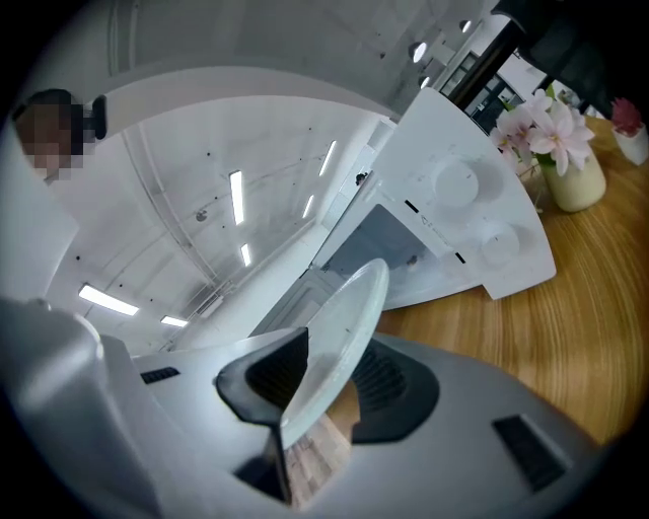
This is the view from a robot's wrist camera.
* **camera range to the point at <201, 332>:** 121.1 inches.
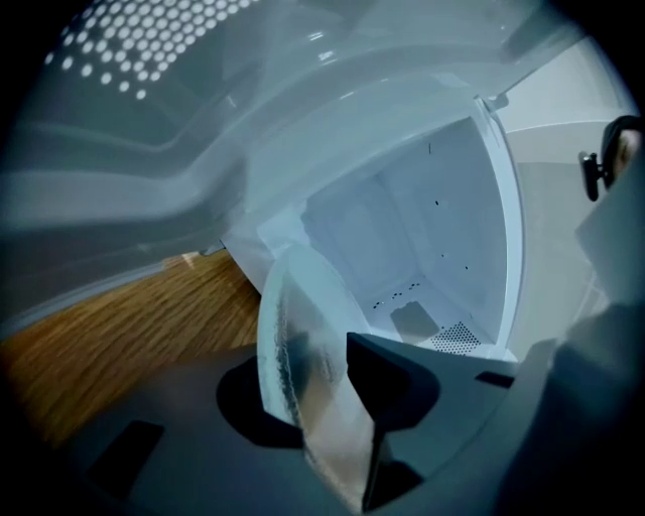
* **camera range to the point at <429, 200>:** 7.7 inches.
